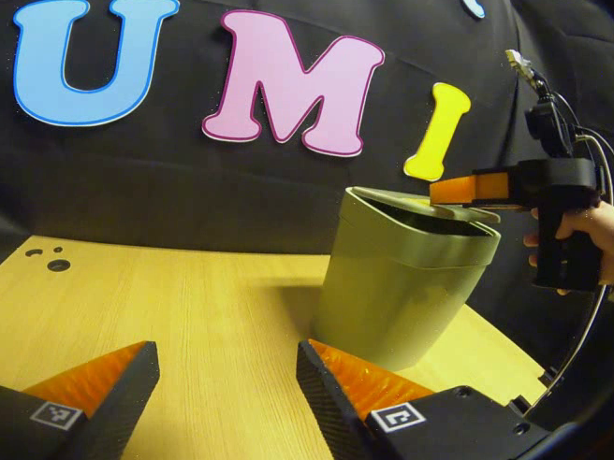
how far apart the spot at pixel x=349, y=275 and the pale wooden tabletop at pixel x=185, y=318
Give it in centimeters. Number only. Answer: 28.7
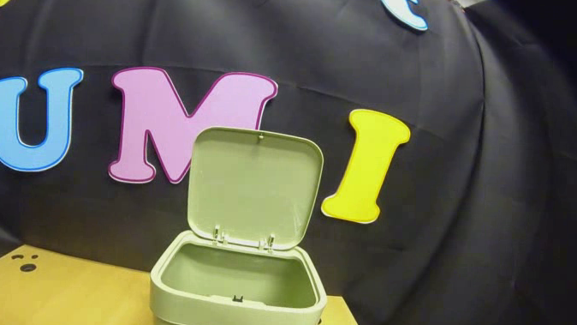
how far apart the spot at pixel x=2, y=273 and the garbage bin at pixel x=235, y=321
Give it in centimeters. Number only. Answer: 73.3
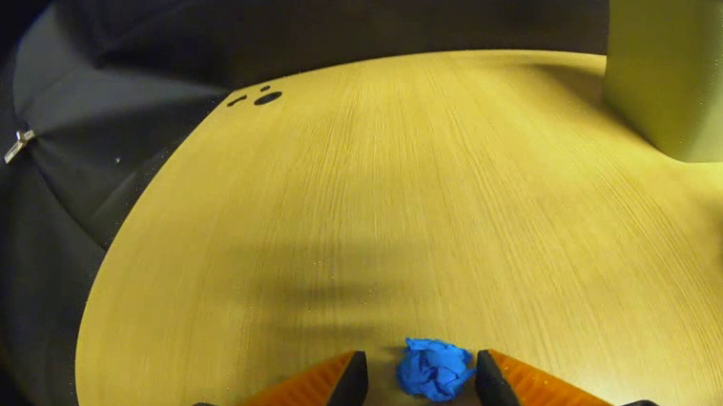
how far apart the blue crumpled paper at pixel x=433, y=369 and the wooden table at pixel x=393, y=192
Give it in centimeters. Number only. Answer: 16.2
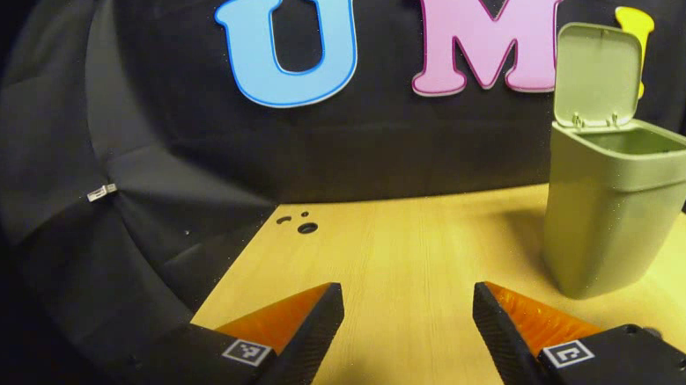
how far apart the spot at pixel x=477, y=171 and the pale wood-grain desktop at pixel x=403, y=251
Give it in centimeters. Number only. Answer: 29.2
